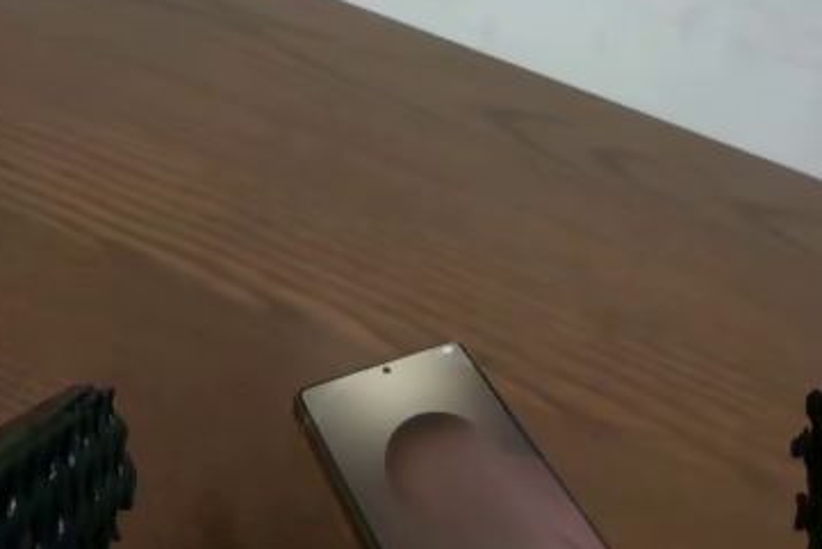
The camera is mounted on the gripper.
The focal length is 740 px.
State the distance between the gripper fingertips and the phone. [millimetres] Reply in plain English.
The phone lies roughly 186 mm from the fingertips.
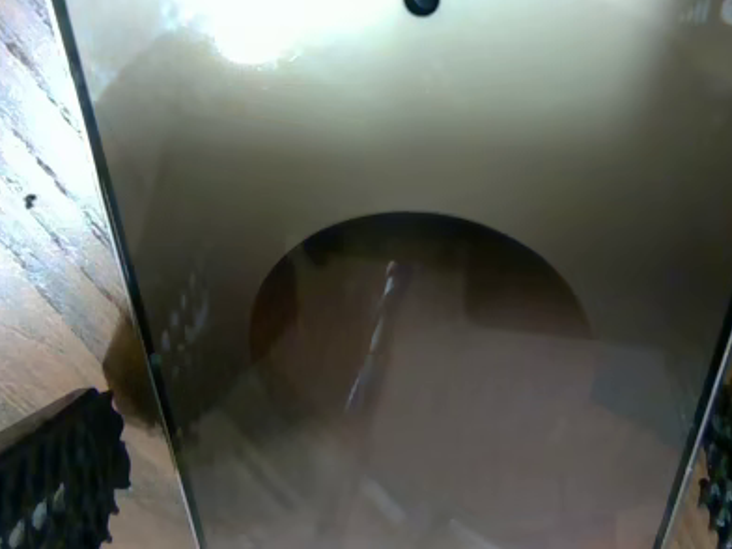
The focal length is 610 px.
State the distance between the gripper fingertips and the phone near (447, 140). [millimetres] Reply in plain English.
The phone lies roughly 49 mm from the fingertips.
